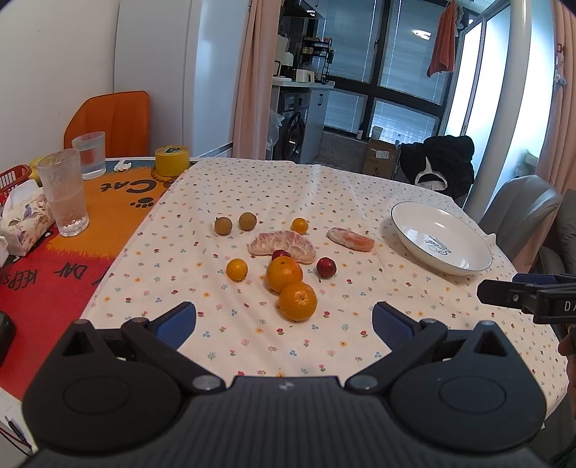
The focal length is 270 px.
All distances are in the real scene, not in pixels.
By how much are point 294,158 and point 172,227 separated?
191.7cm

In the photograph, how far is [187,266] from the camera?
31.5cm

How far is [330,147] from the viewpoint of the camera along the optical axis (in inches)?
111.59

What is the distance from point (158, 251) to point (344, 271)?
249 millimetres

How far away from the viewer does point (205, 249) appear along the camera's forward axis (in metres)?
0.335

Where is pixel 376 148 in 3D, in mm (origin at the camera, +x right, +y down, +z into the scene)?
(914, -929, 2466)

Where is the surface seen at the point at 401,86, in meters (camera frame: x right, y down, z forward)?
(1.222, -1.614, 2.282)

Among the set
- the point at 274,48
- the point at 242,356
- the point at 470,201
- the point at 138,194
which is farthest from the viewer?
the point at 470,201

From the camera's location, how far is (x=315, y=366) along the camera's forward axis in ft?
0.753

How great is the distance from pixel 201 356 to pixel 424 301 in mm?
274

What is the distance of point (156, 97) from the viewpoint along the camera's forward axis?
909mm

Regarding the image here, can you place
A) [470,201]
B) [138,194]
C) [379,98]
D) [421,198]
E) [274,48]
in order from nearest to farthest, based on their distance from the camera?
[138,194] < [421,198] < [274,48] < [470,201] < [379,98]

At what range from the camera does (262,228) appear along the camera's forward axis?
403mm

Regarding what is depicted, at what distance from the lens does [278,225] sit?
0.414 m

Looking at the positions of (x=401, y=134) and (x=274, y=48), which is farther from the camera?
(x=401, y=134)

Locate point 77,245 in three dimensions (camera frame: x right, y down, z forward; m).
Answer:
(-0.310, 0.007, 0.312)

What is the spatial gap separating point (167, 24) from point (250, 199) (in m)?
0.918

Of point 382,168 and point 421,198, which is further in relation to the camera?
point 382,168

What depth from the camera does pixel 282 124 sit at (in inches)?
67.23

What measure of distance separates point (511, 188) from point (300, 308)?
53.96 inches

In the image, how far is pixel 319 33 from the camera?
7.538 feet

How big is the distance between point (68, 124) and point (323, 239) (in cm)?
122.0

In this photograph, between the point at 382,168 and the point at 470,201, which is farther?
the point at 382,168
